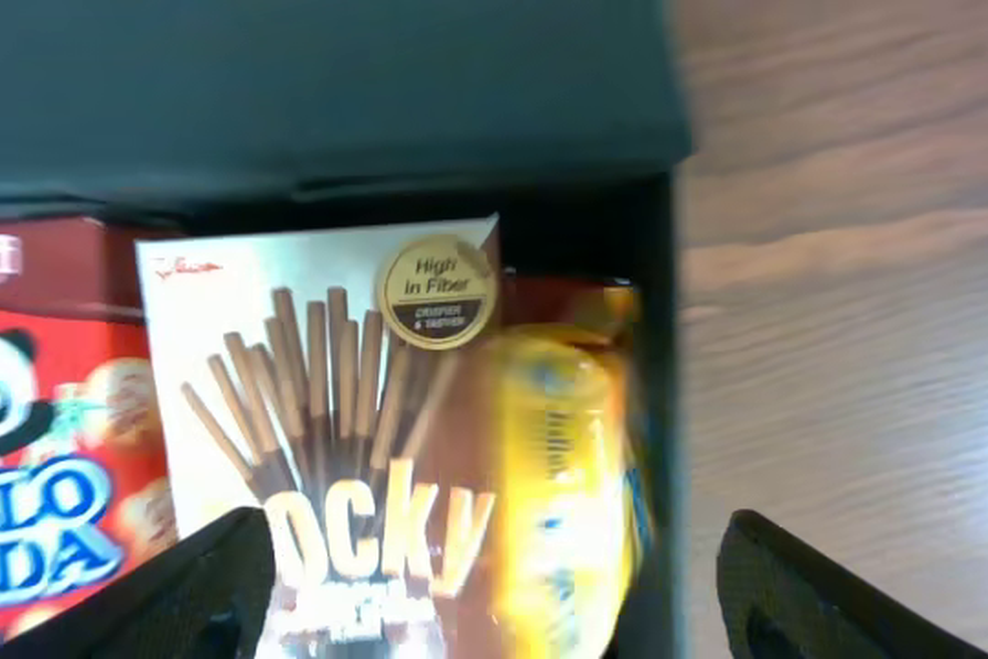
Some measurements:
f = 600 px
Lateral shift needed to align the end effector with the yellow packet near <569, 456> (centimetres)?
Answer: Right 1.8 centimetres
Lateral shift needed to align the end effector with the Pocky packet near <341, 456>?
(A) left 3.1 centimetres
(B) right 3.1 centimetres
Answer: A
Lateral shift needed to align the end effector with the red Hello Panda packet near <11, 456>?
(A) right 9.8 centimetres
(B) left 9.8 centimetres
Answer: B
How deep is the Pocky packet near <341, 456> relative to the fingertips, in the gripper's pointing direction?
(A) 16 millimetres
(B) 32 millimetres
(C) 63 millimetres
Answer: B
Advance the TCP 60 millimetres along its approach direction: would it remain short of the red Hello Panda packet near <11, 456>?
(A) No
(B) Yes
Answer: A
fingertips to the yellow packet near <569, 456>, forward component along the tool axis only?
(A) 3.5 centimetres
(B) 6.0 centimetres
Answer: A
